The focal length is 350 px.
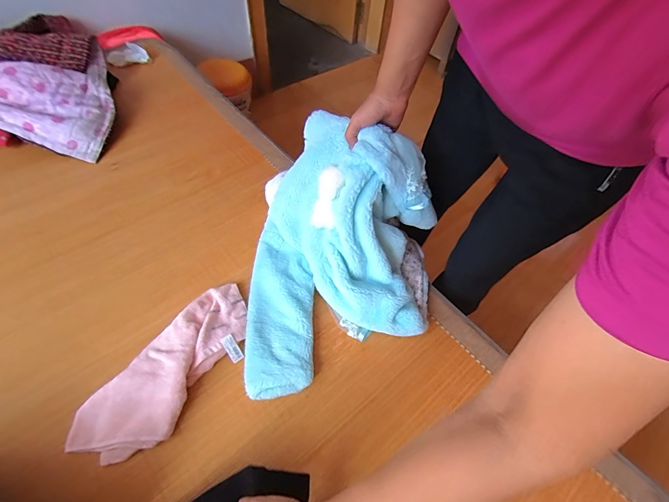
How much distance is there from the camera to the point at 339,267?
0.644 meters

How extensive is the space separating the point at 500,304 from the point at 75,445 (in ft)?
4.198

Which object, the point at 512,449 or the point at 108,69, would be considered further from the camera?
the point at 108,69

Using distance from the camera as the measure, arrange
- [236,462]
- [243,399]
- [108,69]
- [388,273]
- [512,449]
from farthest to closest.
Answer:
1. [108,69]
2. [388,273]
3. [243,399]
4. [236,462]
5. [512,449]

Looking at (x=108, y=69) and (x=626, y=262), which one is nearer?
(x=626, y=262)

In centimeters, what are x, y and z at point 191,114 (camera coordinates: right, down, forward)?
(-42.0, -39.9, 102.0)

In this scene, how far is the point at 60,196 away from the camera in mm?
804

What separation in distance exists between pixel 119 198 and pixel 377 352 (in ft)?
2.283

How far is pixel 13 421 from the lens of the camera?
0.552 meters

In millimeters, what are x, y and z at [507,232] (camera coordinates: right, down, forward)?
(292, -30, 580)

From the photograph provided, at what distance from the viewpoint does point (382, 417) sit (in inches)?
23.05

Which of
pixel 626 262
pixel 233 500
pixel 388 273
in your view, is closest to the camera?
pixel 626 262

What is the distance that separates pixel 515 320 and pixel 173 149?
4.122 ft

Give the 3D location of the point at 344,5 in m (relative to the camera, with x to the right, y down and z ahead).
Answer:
(0.062, -1.480, 2.096)

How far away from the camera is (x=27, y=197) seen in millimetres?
801

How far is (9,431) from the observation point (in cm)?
54.2

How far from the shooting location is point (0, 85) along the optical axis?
82.7 cm

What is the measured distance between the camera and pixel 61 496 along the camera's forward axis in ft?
1.634

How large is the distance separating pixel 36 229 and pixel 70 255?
106 millimetres

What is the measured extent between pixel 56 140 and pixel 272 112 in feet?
3.608

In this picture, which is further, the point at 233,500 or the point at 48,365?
the point at 48,365

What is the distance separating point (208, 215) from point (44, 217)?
34.8cm

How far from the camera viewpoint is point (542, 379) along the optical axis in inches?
9.00
